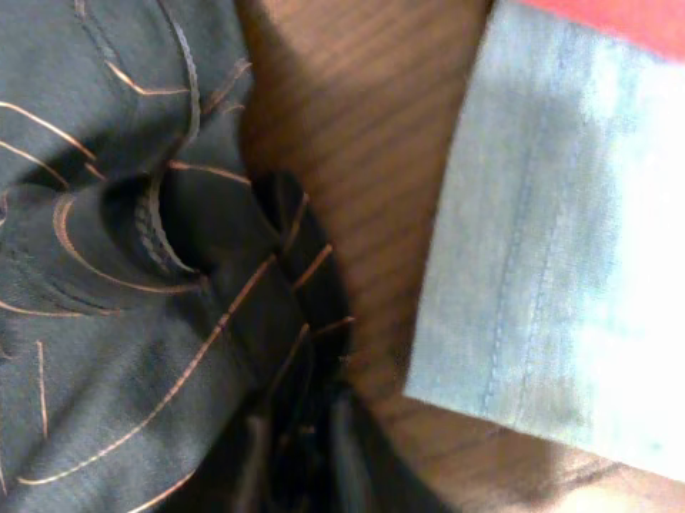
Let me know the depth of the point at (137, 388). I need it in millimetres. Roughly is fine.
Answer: 93 mm
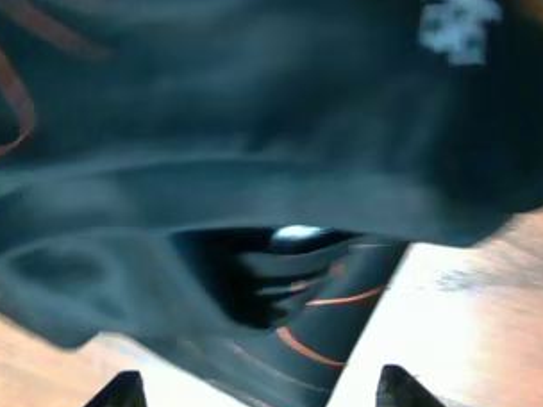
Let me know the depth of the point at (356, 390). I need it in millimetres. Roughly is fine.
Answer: 201 mm
